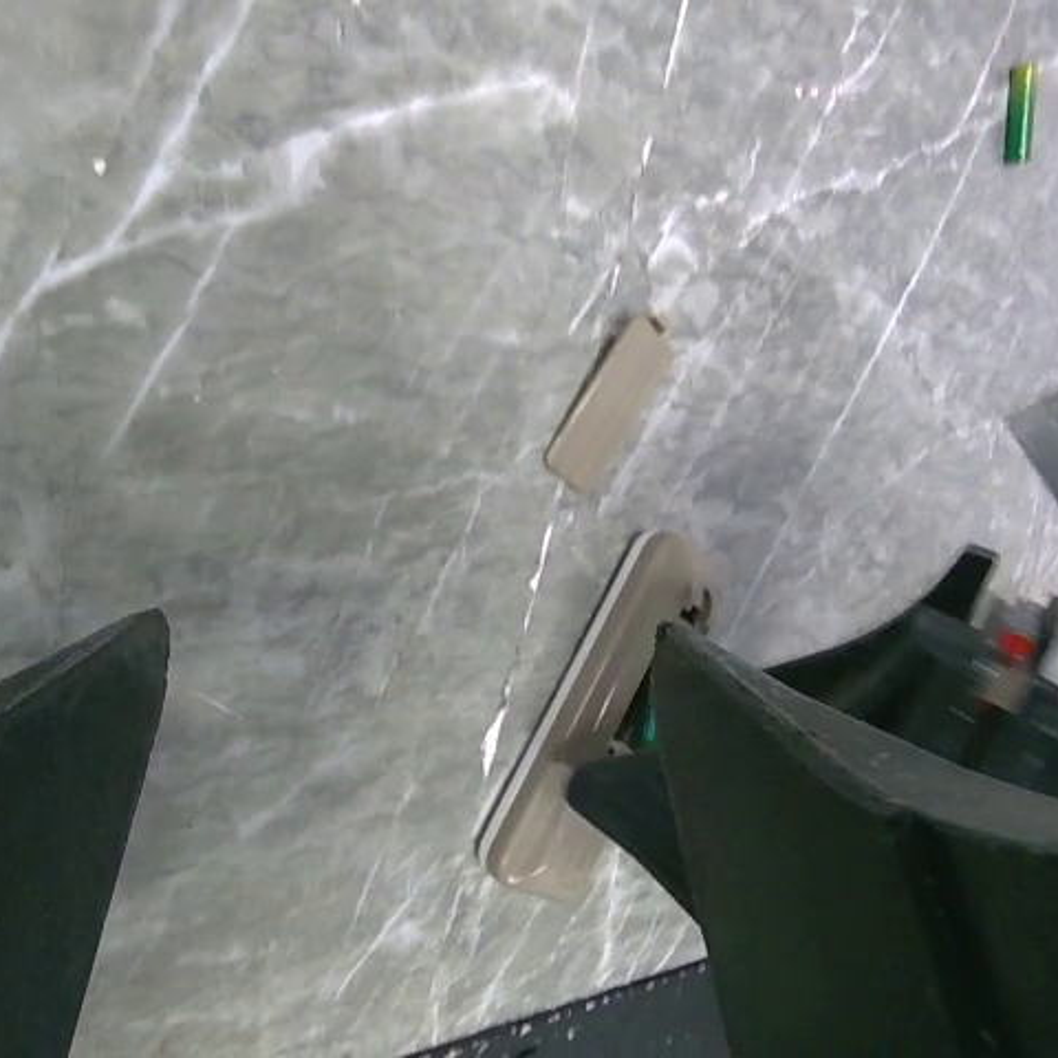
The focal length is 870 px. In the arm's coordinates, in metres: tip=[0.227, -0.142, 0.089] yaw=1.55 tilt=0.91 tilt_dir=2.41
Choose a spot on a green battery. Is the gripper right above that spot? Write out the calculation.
Green battery: at (1026, 76)
Spot straight below the gripper: (211, 545)
Error right in the picture: about 0.408 m
Error up in the picture: about 0.169 m
Picture right, in the arm's axes = (cos(yaw), sin(yaw)) = (cos(1.55), sin(1.55)) = (0.021, 1.000)
Picture up, in the arm's axes = (-sin(yaw), cos(yaw)) = (-1.000, 0.021)
Move = error right * picture right + error up * picture up = 0.408 * (0.021, 1.000) + 0.169 * (-1.000, 0.021) = (-0.160, 0.412) m
Goal = tip + move = (0.227, -0.142) + (-0.160, 0.412) = (0.067, 0.270) m
Length of the move = sqrt((-0.160)^2 + 0.412^2) = 0.442 m
Lined up (within 0.02 m)? 0.442 >= 0.02, so no
